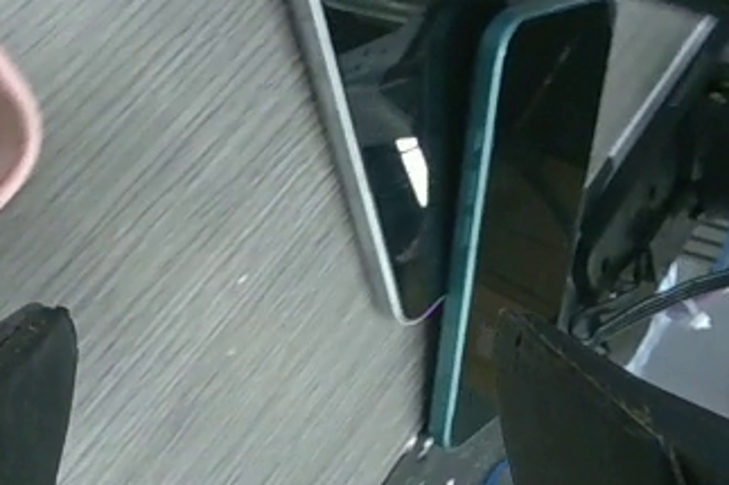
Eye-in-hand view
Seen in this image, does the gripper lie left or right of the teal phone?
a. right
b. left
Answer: b. left
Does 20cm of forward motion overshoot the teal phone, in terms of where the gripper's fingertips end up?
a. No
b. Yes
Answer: b. Yes
